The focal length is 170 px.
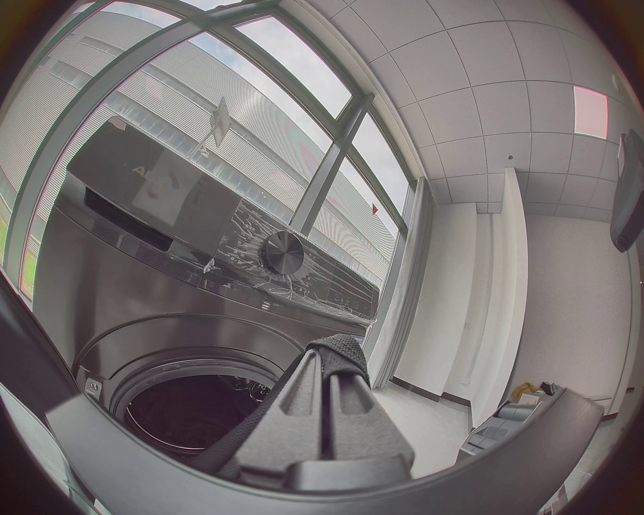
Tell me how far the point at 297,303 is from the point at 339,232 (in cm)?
118.1

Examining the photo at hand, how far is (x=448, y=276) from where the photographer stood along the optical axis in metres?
2.08

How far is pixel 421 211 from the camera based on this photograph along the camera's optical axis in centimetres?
208.3

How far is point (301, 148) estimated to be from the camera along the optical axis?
3.735 feet

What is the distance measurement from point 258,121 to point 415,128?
1.79 meters

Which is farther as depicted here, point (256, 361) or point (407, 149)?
point (407, 149)

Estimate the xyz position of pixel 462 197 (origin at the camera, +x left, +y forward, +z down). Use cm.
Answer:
(-222.4, 220.4, -92.3)

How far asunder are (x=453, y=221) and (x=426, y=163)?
3.280ft

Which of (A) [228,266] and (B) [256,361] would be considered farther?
(B) [256,361]

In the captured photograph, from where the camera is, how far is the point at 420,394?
1636mm

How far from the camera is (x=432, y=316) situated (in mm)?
2006

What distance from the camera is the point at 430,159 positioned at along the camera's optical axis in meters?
1.92

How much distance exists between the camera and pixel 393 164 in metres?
1.99

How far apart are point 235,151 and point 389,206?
1.60 m

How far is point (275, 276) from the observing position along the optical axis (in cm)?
22.8

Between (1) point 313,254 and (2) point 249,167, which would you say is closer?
(1) point 313,254

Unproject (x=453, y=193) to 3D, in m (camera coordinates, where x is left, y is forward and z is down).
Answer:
(-2.070, 2.243, -0.982)
